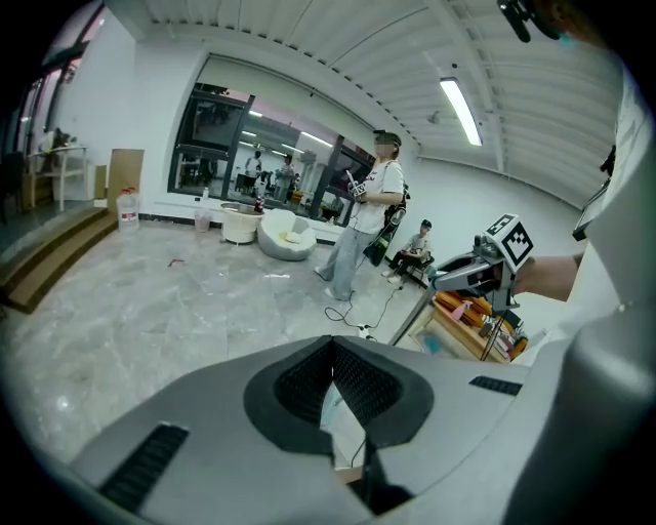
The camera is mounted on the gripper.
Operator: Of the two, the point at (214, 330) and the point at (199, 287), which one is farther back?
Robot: The point at (199, 287).
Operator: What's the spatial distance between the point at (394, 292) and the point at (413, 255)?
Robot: 0.83 m.
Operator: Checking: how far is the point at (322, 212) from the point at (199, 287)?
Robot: 2.67 m.
